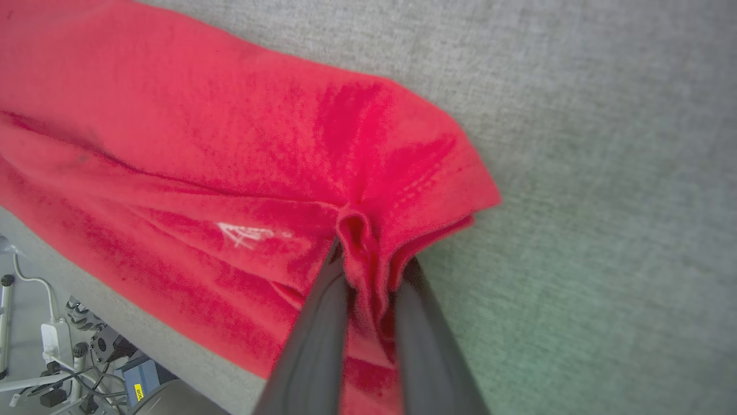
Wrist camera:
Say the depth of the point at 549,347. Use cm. 8.0 centimetres
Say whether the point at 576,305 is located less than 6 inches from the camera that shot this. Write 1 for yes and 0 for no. 1
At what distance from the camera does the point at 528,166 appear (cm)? 7.4 centimetres
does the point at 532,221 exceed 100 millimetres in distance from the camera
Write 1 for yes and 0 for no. 0
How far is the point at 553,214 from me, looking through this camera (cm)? 7.4 centimetres
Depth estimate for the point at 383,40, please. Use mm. 80 millimetres
